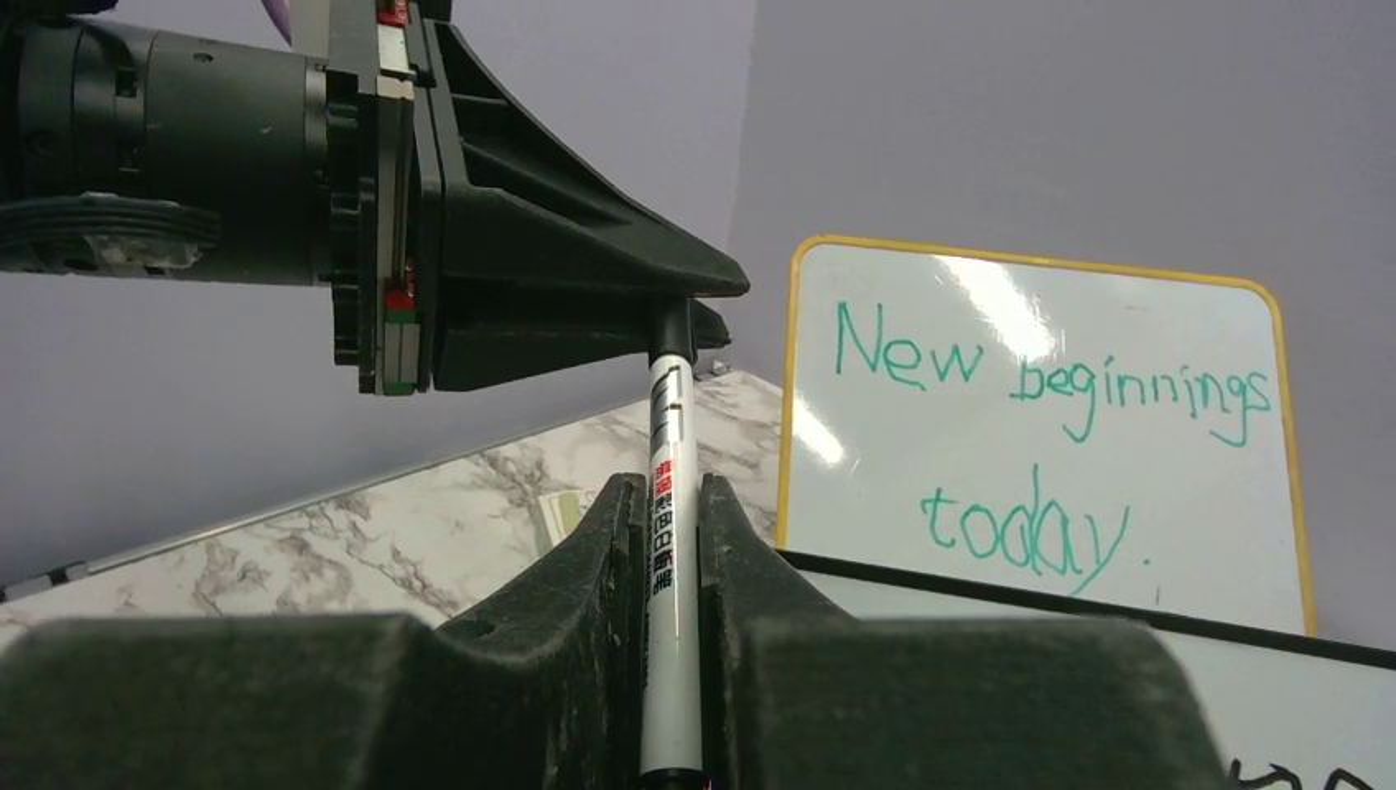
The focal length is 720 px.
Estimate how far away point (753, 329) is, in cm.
86.8
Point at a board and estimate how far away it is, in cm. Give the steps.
Position in the image: (1039, 432)
Edge pixels: (785, 402), (1296, 459)
Size in pixels = √((1296 - 785)² + (459 - 402)²) = 514 px
Actual size ≈ 34.5 cm
Depth = focal length · actual size / size in pixels = 720 · 34.5 / 514 = 48.3 cm
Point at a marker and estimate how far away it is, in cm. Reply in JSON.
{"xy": [670, 715], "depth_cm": 10.0}
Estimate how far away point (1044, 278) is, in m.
0.49
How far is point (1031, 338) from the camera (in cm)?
47.6
